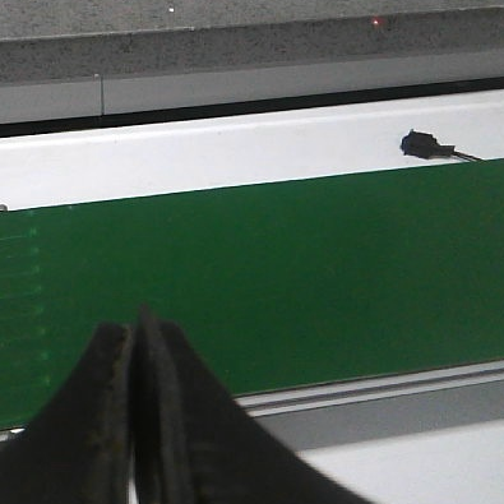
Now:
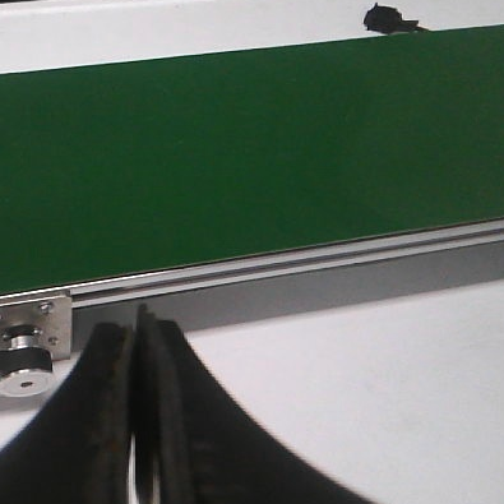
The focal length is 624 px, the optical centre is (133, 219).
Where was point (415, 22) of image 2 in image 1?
[451, 147]
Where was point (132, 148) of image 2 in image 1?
[181, 276]
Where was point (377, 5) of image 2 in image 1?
[412, 132]
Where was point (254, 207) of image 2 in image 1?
[301, 336]
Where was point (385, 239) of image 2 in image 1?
[434, 371]
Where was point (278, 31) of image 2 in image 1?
[317, 156]
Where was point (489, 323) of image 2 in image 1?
out of view
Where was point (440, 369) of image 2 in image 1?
out of view
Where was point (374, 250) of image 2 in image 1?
[423, 382]
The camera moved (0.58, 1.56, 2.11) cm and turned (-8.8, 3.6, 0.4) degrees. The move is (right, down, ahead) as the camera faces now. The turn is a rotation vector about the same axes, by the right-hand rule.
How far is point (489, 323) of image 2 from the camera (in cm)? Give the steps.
In image 1: out of view, so can't triangulate
Depth ≈ 36.5 cm
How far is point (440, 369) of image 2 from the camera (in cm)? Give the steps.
In image 1: out of view, so can't triangulate
Depth ≈ 34.8 cm
